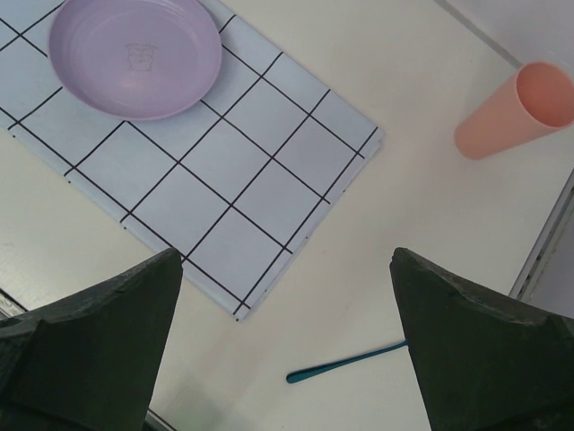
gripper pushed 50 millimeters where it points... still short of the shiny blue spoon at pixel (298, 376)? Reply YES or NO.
NO
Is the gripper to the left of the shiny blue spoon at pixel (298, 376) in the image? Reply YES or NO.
YES
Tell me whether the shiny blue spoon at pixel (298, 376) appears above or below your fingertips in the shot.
below
